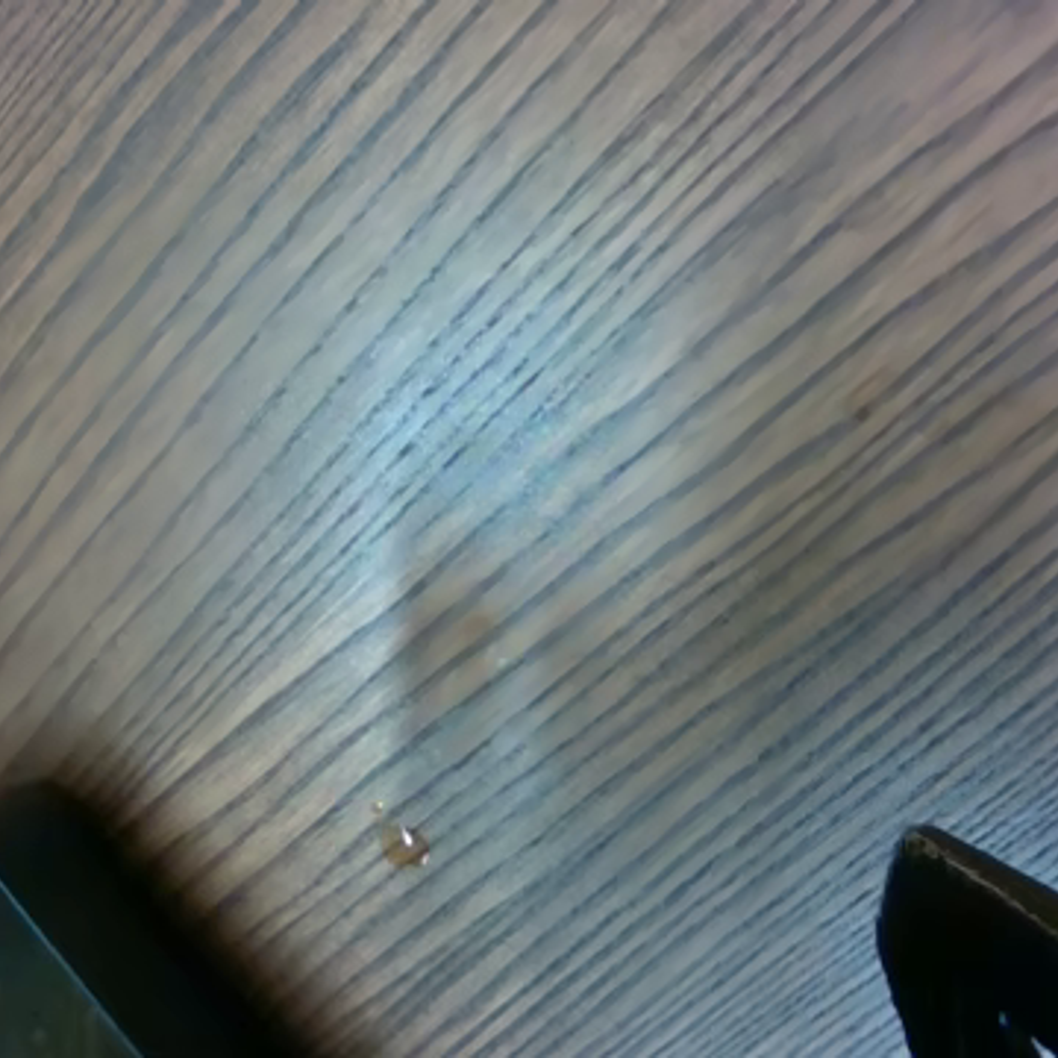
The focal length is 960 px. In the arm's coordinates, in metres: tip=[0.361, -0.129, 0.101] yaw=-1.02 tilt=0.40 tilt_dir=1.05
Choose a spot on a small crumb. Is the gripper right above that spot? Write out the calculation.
Small crumb: at (407, 841)
Going straight down, the gripper lands at: (523, 652)
Offset right in the image ≈ -0.024 m
Offset up in the image ≈ -0.044 m
Image right, in the arm's axes = (cos(yaw), sin(yaw)) = (cos(-1.02), sin(-1.02)) = (0.523, -0.852)
Image up, in the arm's axes = (-sin(yaw), cos(yaw)) = (0.852, 0.523)
Move = offset right · image right + offset up · image up = -0.024 · (0.523, -0.852) + (-0.044) · (0.852, 0.523) = (-0.050, -0.003) m
Target = tip + move = (0.361, -0.129) + (-0.050, -0.003) = (0.311, -0.132) m
Length of the move = √((-0.050)² + (-0.003)²) = 0.050 m
Lined up (within 0.02 m)? 0.050 ≥ 0.02, so no
